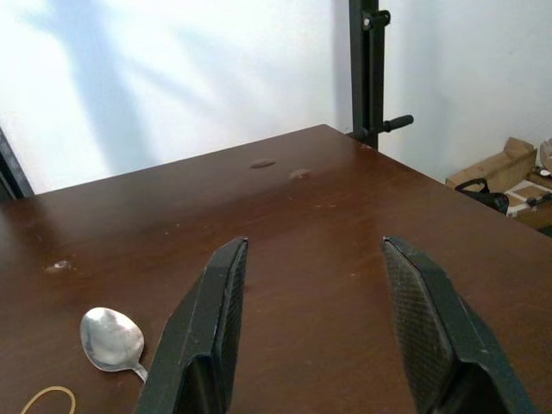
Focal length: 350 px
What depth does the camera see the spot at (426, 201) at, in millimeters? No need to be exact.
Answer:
432 mm.
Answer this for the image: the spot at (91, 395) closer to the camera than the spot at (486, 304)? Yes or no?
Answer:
Yes.
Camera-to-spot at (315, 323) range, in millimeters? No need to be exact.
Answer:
281 mm.
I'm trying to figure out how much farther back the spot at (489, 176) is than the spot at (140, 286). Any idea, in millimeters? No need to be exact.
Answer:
892 mm.
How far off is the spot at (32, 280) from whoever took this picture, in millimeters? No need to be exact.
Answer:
377 mm.
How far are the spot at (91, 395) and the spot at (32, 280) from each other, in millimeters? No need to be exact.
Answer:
195 mm.
